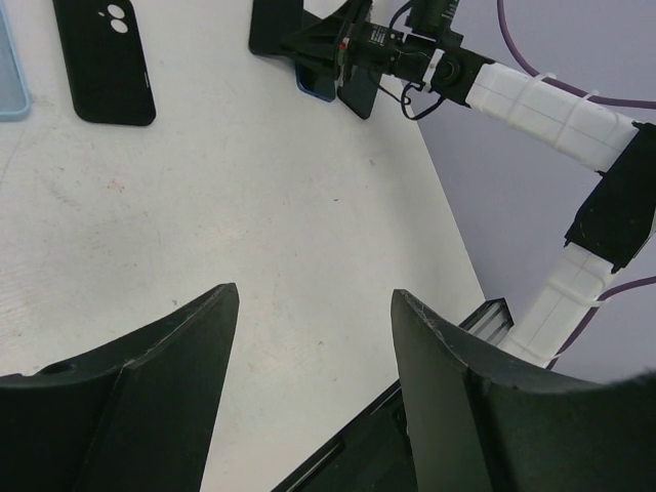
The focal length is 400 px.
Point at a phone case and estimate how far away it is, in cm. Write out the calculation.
Location: (98, 31)
Opposite edges: (66, 69), (143, 54)
Span in the image = √((143 - 66)² + (69 - 54)²) = 78 px
Physical span ≈ 8.1 cm
Depth = focal length · physical span / span in the image = 400 · 8.1 / 78 = 41.5 cm
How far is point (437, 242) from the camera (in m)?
0.728
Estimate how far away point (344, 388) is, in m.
0.513
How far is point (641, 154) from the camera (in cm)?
36.5
